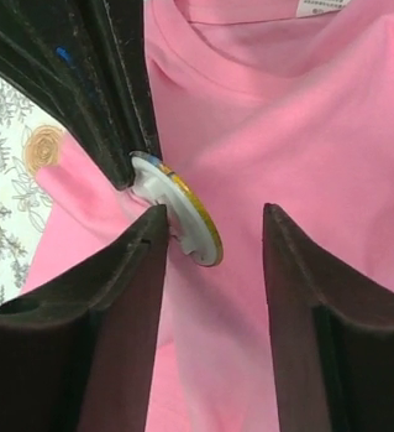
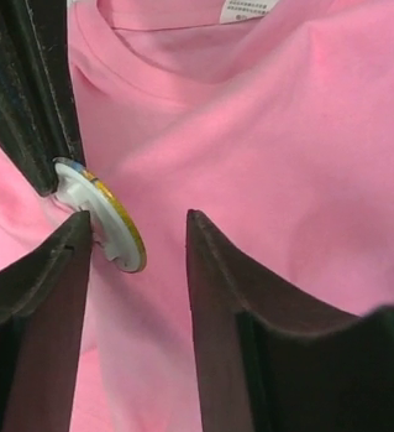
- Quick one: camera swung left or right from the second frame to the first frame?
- left
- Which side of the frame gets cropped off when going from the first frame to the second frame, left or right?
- left
